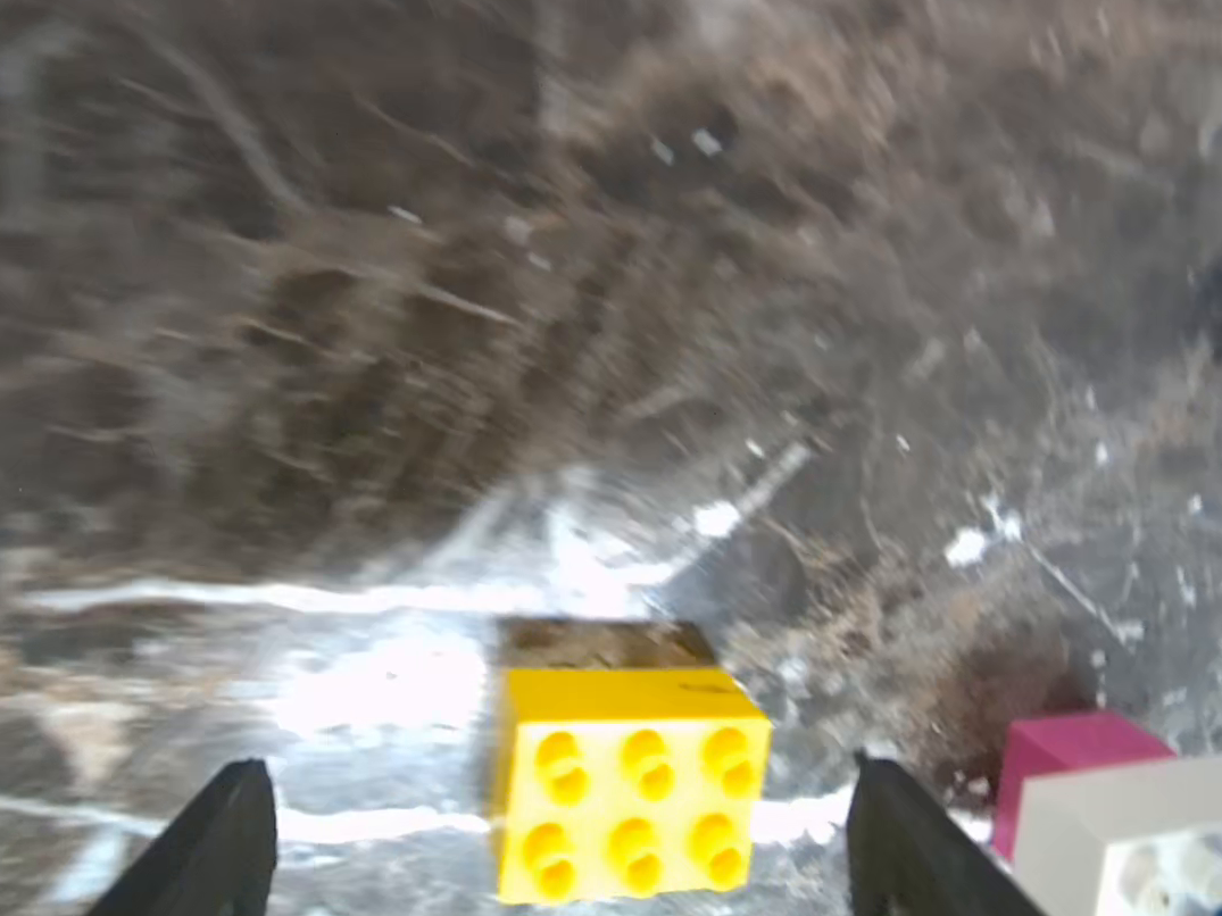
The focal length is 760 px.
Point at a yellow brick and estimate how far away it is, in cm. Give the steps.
Location: (629, 793)
Opposite edges: (493, 786), (763, 786)
Size in pixels = 763 − 493 = 270 px
Real size ≈ 5.0 cm
Depth = focal length × real size / size in pixels = 760 × 5.0 / 270 = 14.1 cm
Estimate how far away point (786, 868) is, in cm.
17.2
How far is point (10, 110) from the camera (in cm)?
11.7
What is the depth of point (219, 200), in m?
0.126
